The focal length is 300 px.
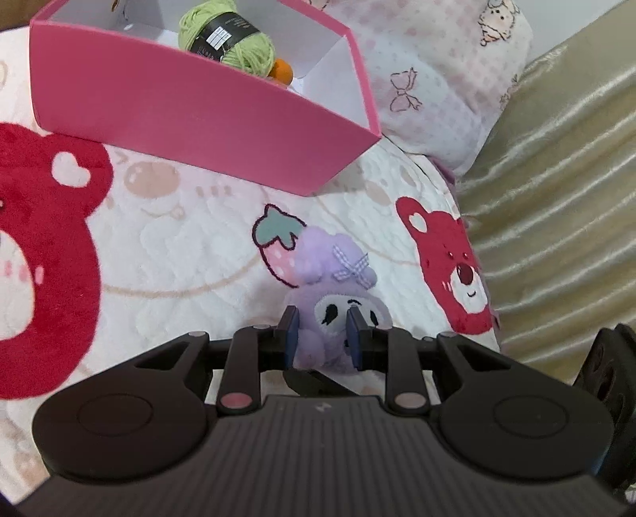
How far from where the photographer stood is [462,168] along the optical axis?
1.902 feet

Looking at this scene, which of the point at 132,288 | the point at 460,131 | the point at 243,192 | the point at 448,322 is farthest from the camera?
the point at 460,131

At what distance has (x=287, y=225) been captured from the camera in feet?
0.911

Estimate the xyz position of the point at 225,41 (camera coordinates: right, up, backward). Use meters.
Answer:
(-0.095, 0.204, -0.236)

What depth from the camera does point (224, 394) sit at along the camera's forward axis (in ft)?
0.207

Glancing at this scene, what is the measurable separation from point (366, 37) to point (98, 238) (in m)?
0.408

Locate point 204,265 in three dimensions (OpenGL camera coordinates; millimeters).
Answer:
(-88, -15, -215)

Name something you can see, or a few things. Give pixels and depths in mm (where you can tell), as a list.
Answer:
- white bedspread [179, 259]: 204 mm
- pink box [179, 107]: 177 mm
- purple plush toy [330, 278]
- pink-patterned pillow [437, 92]: 429 mm

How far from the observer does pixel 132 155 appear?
206 millimetres

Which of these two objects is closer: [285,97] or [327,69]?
[285,97]

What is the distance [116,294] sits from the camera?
0.539ft

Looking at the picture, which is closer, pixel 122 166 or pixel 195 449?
pixel 195 449

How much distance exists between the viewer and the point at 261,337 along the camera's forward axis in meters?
0.102

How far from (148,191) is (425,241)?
353 mm

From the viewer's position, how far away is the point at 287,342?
10.5cm

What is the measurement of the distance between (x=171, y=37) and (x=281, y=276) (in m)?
0.321

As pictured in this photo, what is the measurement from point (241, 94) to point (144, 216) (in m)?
0.116

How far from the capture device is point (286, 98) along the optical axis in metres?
0.188
